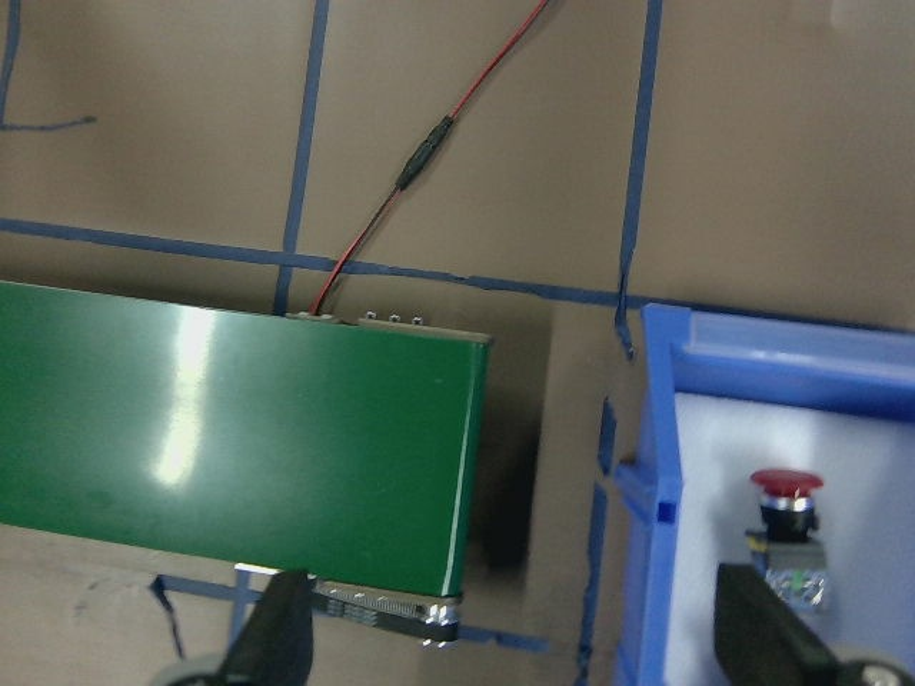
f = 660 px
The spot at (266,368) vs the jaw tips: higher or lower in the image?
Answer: Higher.
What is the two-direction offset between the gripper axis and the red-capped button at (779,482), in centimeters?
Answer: Right: 17.0 cm, down: 4.6 cm.
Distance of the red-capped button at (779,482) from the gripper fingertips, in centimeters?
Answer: About 28.0 cm.
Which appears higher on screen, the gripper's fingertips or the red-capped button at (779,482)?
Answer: The red-capped button at (779,482).
